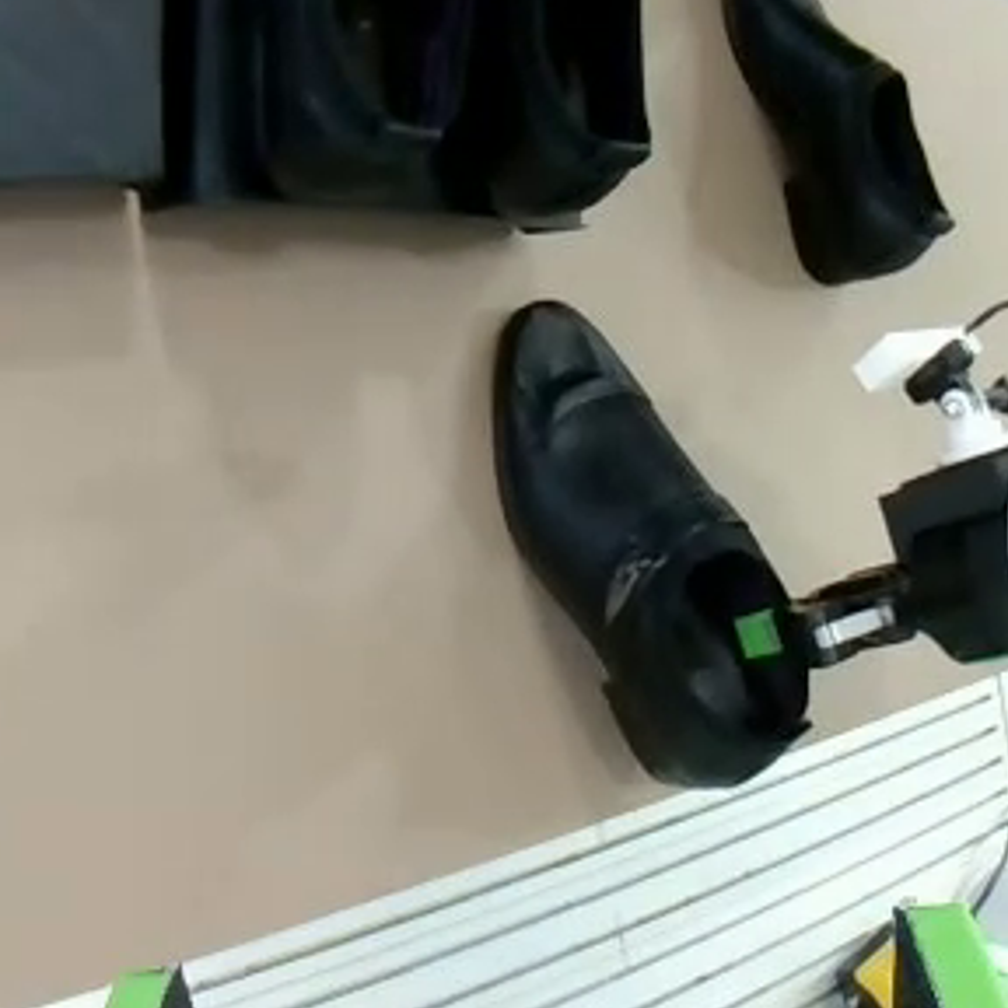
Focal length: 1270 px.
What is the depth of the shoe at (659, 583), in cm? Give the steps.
Actual size: about 26.9 cm
Edges: (511, 320), (764, 768)
Size in the image = sqrt((764 - 511)^2 + (768 - 320)^2) = 515 px
Depth = focal length * actual size / size in the image = 1270 * 26.9 / 515 = 66.3 cm
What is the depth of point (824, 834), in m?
0.977
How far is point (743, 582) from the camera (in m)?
0.626
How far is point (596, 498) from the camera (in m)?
0.640
